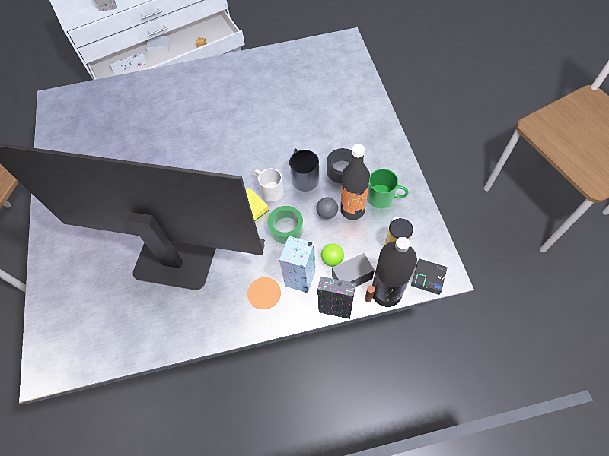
What's the z-distance of the ball at pixel (x=326, y=207) from the camera, in cm? Digits only.
135

Checking: how far is the coaster at pixel (x=264, y=292) from my camera right now, in cm? Digits only.
129

From where the camera sits, does the monitor at pixel (x=146, y=207) lie nearer than point (x=387, y=322)? Return a boolean.
true

